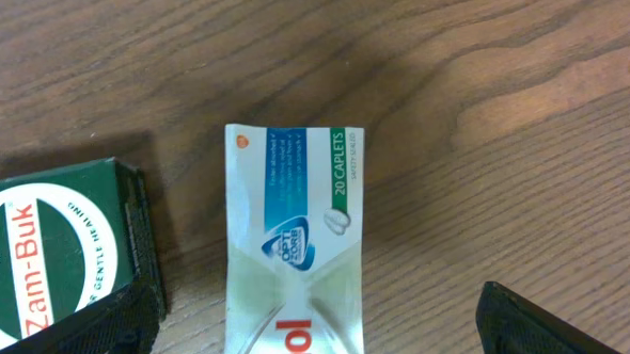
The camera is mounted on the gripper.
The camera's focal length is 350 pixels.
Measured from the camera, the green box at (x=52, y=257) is 11.5cm away.
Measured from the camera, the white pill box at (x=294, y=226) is 11.6cm away.
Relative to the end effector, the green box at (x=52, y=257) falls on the left.
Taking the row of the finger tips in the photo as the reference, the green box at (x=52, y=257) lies above it.
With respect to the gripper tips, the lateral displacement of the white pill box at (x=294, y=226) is 0.8cm to the left.
